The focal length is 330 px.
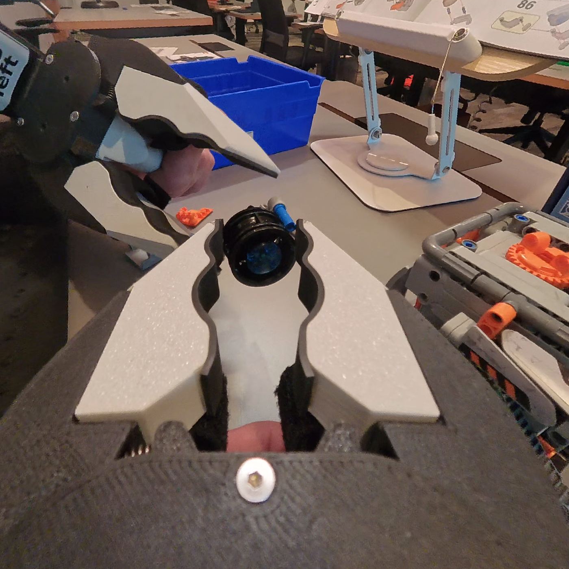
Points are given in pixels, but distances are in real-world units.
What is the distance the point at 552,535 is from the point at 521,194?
19.55 inches

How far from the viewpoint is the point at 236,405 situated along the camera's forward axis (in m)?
0.222

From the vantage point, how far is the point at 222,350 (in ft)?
0.824

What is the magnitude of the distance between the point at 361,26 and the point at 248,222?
376 millimetres

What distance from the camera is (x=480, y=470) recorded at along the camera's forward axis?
6.0cm

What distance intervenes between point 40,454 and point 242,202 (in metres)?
0.369

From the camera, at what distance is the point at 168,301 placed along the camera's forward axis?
0.285 feet

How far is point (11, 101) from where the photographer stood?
16.9 centimetres

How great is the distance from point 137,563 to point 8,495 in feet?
0.083

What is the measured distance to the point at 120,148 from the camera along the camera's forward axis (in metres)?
0.181

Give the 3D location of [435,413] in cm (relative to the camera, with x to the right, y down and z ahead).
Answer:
(2.8, 2.4, 6.8)

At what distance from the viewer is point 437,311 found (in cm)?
17.5

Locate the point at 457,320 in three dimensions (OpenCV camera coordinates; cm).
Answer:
(7.5, 1.4, 15.3)

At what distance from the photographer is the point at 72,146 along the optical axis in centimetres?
16.5

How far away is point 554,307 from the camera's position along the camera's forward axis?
0.461 feet

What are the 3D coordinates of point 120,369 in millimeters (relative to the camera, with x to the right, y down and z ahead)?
(-36, 18, 70)

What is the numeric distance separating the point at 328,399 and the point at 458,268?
0.113 metres
